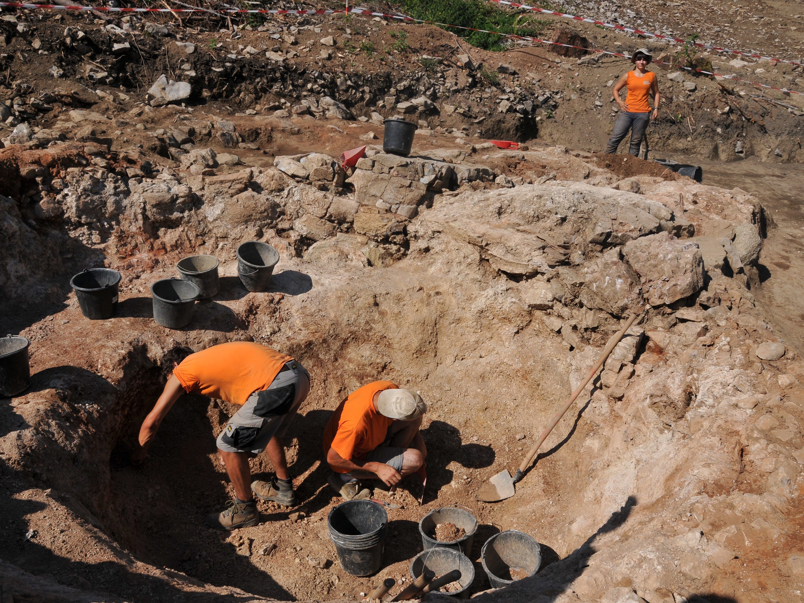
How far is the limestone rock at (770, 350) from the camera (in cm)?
353.1
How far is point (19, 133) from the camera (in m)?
5.137
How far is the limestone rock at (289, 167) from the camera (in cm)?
549.2
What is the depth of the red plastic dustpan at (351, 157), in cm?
574.6
